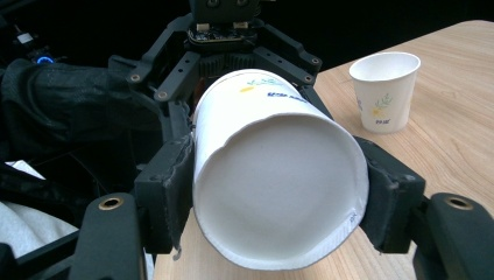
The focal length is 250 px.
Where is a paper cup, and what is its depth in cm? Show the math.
Location: (280, 191)
Edges: (195, 169), (366, 169)
Size in pixels = 366 - 195 = 171 px
Physical size ~ 5.2 cm
Distance = focal length * physical size / size in pixels = 250 * 5.2 / 171 = 7.6 cm
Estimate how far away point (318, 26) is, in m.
0.796
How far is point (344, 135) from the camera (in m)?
0.074
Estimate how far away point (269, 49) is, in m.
0.198
